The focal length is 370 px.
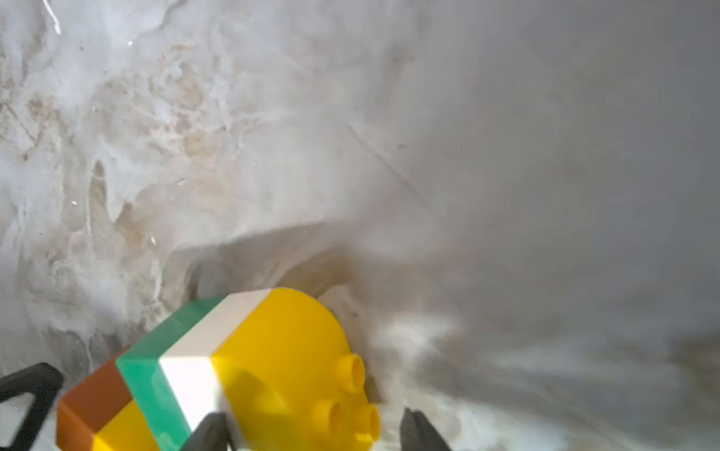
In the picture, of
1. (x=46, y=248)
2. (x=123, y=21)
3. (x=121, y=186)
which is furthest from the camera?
(x=46, y=248)

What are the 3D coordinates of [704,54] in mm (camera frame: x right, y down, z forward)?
(56, -26, 68)

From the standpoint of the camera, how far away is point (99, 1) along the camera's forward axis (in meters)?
0.098

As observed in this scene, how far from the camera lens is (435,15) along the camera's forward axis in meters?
0.076

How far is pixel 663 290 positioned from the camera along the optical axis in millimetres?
82

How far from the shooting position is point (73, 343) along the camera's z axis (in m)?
0.168

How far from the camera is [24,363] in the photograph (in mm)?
195

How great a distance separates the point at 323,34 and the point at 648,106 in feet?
0.210

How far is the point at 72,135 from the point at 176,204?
48 mm

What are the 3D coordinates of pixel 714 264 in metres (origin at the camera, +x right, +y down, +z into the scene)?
(0.066, 0.007, 0.078)

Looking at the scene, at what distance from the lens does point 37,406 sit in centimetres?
17.2

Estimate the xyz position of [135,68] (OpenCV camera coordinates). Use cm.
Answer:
(-6.7, -4.4, 10.2)

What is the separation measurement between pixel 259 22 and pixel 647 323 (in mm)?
106

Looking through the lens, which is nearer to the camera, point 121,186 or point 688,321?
point 688,321

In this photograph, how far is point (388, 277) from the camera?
0.101m

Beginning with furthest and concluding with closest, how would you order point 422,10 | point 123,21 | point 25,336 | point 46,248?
point 25,336, point 46,248, point 123,21, point 422,10

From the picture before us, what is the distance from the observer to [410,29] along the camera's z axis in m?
0.079

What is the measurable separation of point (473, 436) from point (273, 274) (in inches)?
2.83

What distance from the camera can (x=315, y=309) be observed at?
0.348 ft

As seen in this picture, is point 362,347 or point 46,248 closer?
point 362,347

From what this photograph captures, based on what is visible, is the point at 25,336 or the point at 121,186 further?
the point at 25,336

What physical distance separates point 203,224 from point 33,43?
0.082 meters

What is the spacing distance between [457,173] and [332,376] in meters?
0.056
